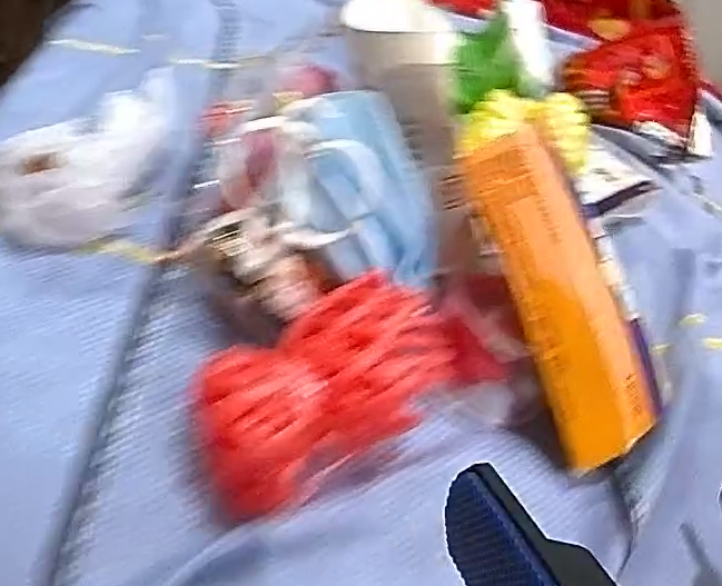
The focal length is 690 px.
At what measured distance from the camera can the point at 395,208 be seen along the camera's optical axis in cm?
20.3

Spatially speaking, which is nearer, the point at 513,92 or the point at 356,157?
the point at 356,157

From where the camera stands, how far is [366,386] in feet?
0.56

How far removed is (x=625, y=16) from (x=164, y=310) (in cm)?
109.6

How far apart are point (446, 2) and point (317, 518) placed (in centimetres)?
100.5

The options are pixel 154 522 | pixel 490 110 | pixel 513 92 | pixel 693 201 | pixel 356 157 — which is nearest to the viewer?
pixel 154 522

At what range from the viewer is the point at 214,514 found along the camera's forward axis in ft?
0.54

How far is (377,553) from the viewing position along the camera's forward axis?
0.17m

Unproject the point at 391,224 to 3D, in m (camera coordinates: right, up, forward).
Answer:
(0.009, 0.020, 0.203)

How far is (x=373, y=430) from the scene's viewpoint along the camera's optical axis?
174 millimetres

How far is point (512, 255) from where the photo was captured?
19.4 centimetres

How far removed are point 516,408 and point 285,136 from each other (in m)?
0.11

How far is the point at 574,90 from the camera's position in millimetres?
366

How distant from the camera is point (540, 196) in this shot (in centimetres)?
19.5

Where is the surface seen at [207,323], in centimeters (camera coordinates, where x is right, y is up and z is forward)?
(-4.8, -0.9, 21.0)

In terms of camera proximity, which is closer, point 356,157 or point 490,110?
point 356,157

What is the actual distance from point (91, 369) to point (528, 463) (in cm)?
13.5

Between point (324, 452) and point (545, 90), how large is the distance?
25.9 cm

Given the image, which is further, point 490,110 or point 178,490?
point 490,110

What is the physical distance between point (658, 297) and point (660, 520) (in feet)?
0.39

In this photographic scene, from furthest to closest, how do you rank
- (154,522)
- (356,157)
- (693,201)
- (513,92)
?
(693,201) > (513,92) > (356,157) > (154,522)

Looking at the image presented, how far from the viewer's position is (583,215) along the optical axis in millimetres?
204

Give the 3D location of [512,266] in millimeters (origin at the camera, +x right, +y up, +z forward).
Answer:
(44, 7, 195)
